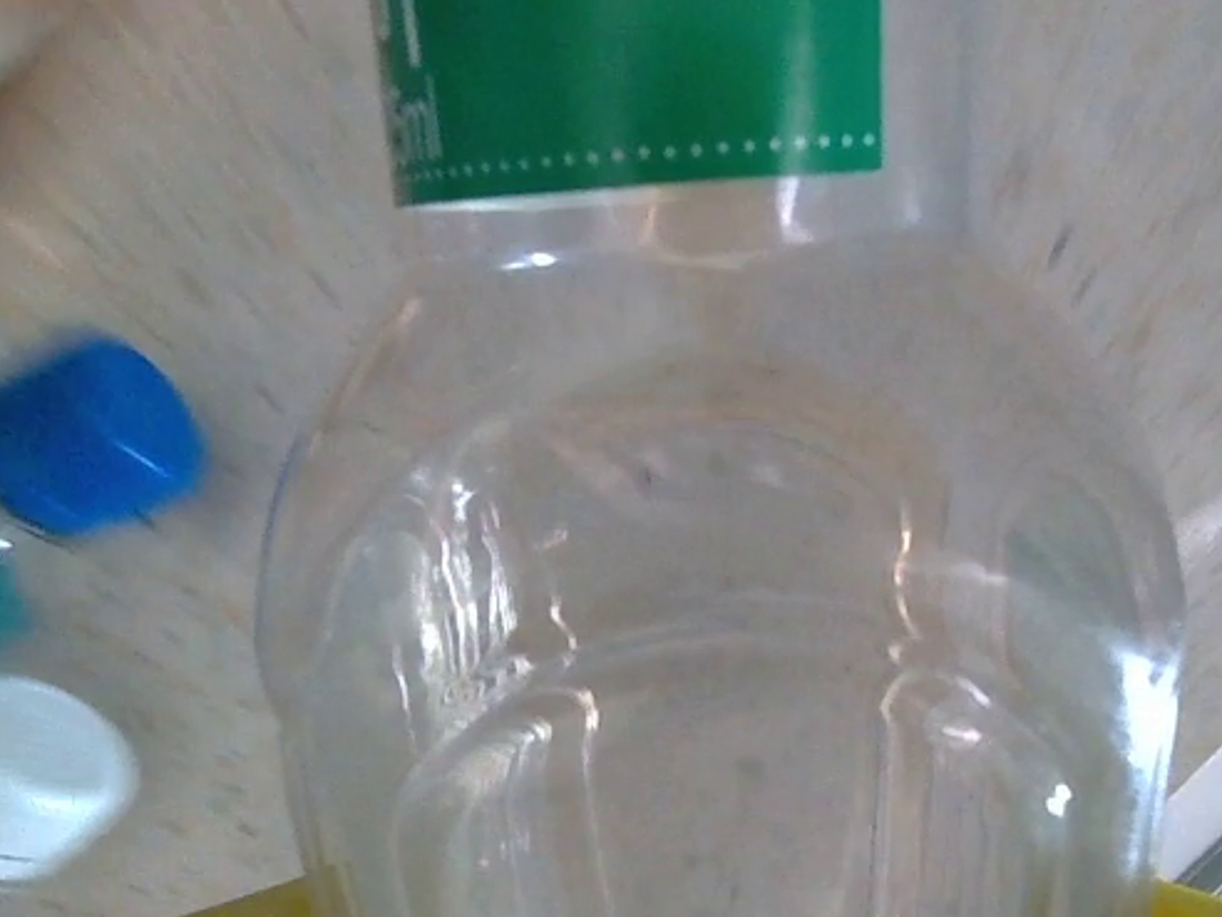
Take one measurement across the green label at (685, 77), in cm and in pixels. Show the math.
Real size ≈ 9.6 cm
Endpoints: (385, 82), (879, 74)
Apparent size = √((879 − 385)² + (82 − 74)²) = 494 px
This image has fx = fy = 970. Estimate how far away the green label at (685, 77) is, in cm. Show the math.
Depth = focal length × real size ÷ apparent size = 970 × 9.6 ÷ 494 = 18.9 cm
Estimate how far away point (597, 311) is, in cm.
19.3
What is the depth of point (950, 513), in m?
0.189
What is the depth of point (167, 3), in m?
0.185
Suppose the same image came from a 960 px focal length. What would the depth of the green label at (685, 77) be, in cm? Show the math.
Depth = focal length × real size ÷ apparent size = 960 × 9.6 ÷ 494 = 18.7 cm
